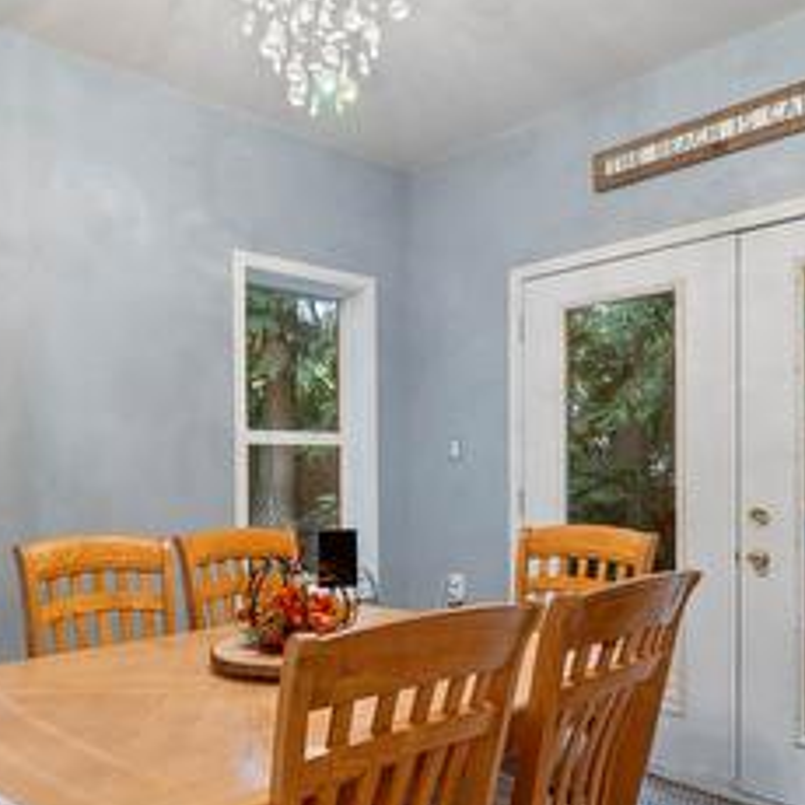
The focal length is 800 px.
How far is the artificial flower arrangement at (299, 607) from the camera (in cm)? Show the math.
Edge pixels: (242, 611), (356, 610)
Real span ≈ 25.7 cm
Span in pixels = √((356 − 242)² + (611 − 610)²) = 114 px
Depth = focal length × real span / span in pixels = 800 × 25.7 / 114 = 180.4 cm
